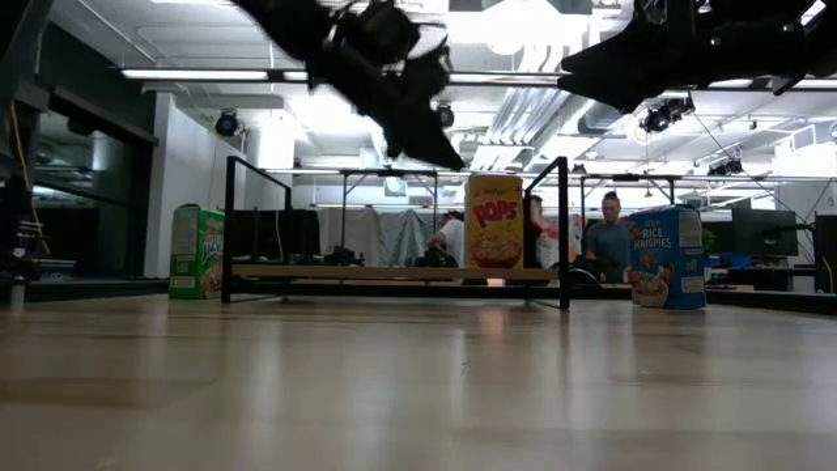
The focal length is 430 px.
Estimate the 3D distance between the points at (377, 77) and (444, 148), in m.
0.115
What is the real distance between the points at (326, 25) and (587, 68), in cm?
28.9
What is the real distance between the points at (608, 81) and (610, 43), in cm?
7.1
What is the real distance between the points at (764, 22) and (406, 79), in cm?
35.3
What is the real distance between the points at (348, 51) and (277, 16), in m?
0.084
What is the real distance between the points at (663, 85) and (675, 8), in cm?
9.6
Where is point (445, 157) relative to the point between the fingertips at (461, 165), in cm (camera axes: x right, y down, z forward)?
-2.1, -0.7, -1.5
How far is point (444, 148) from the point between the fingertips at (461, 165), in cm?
3.3
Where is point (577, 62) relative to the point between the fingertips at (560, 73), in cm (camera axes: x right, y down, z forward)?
0.6, 0.1, -3.3
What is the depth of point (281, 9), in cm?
47.5
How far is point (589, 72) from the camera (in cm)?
42.3
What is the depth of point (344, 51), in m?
0.502
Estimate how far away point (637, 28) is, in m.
0.390
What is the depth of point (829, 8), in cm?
37.5
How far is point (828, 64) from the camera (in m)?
0.405
